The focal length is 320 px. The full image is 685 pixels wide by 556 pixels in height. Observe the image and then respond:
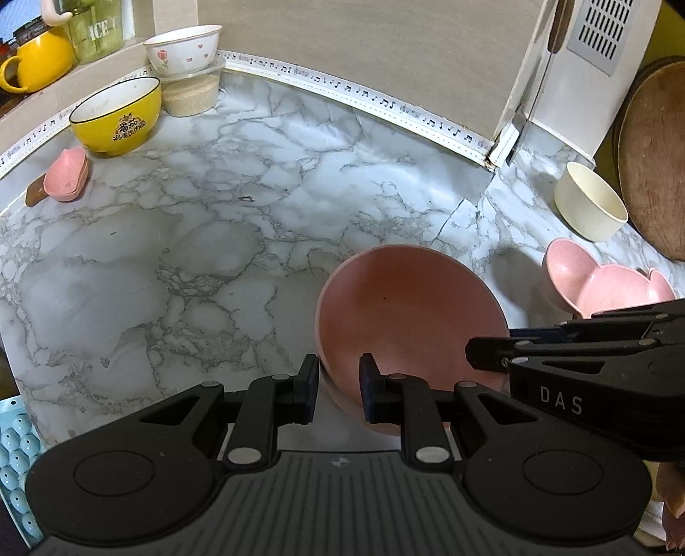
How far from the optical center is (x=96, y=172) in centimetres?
30.0

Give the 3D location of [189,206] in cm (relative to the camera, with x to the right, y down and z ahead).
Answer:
(-14.2, -7.4, 27.6)

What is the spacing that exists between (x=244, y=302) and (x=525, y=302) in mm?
239

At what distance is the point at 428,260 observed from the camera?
0.623ft

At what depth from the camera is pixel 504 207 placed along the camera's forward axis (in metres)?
0.330

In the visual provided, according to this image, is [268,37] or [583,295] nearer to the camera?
[583,295]

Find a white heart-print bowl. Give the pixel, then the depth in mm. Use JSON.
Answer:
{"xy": [184, 47], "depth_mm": 282}

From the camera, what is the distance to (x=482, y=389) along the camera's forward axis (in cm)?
8.9

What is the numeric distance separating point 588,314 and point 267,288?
0.875 feet

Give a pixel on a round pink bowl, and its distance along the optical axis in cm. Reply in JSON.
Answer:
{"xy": [407, 317], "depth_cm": 20.5}

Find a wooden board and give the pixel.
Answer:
[655,163]

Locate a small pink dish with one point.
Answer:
[69, 173]

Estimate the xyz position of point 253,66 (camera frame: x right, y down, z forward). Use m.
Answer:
(-0.121, -0.309, 0.366)

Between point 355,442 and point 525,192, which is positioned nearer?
point 355,442

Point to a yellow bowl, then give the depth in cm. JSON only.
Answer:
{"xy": [118, 116], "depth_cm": 25.7}

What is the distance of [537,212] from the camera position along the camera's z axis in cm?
33.8

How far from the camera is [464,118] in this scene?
27.0 cm

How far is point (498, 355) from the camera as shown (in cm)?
14.5

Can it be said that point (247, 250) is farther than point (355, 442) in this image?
Yes

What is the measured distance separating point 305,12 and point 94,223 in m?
0.329

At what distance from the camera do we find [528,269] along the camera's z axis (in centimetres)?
27.9

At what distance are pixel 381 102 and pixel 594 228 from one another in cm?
30.2
